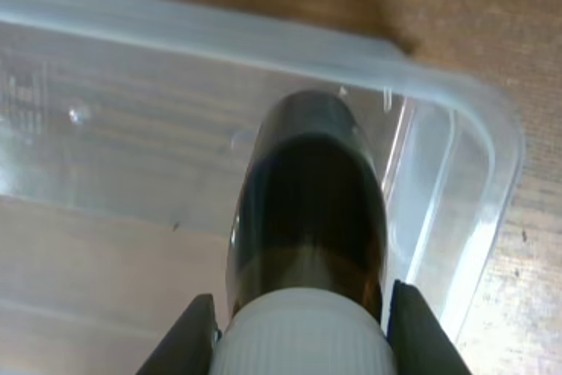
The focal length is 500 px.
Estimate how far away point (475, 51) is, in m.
0.21
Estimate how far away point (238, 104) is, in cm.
22.7
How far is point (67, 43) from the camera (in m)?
0.23
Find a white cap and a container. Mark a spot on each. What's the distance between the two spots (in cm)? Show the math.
White cap: pixel (303, 355), depth ≈ 6.8 cm
Container: pixel (29, 112), depth ≈ 24.1 cm
Difference in the image plane ≈ 13.1 cm
Depth difference = 24.1 − 6.8 = 17.3 cm
Straight-line distance = √(difference in the image plane² + depth difference²) = √(13.1² + 17.3²) = 21.7 cm
